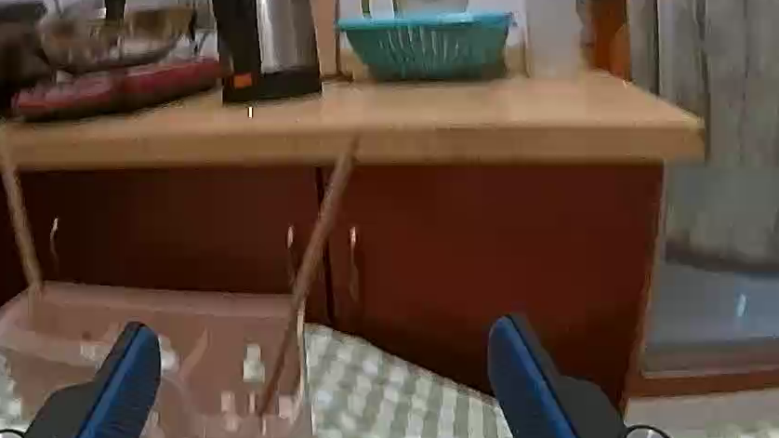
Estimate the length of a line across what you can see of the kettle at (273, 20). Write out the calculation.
True size ≈ 13.6 cm
Opposite edges: (216, 28), (311, 15)
Size in the image = √((311 − 216)² + (28 − 15)²) = 96 px
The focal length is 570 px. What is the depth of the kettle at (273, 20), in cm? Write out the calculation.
Depth = focal length × true size / size in the image = 570 × 13.6 / 96 = 80.8 cm
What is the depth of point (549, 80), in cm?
82.4
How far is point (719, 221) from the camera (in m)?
1.224
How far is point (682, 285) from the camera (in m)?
1.294
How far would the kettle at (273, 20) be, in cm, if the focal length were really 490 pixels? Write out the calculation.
Depth = focal length × true size / size in the image = 490 × 13.6 / 96 = 69.4 cm
